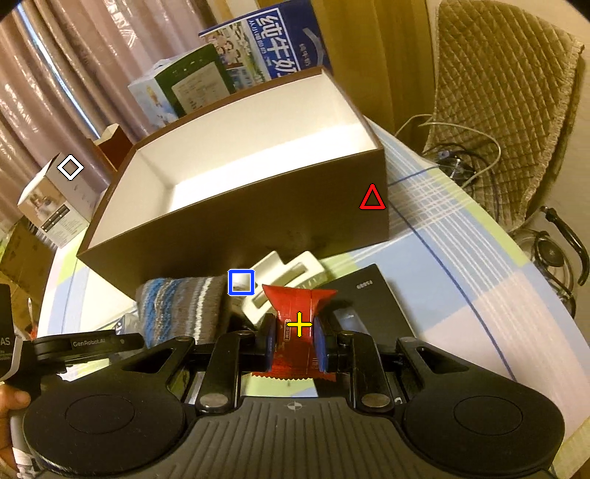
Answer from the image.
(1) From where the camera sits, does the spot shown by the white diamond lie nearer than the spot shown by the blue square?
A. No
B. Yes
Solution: A.
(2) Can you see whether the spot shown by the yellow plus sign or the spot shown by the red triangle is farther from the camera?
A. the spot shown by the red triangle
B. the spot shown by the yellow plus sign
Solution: A.
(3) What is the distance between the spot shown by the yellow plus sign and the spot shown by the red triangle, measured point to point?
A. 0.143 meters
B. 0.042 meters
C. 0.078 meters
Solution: A.
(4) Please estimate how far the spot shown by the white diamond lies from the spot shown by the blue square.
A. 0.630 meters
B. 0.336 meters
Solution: A.
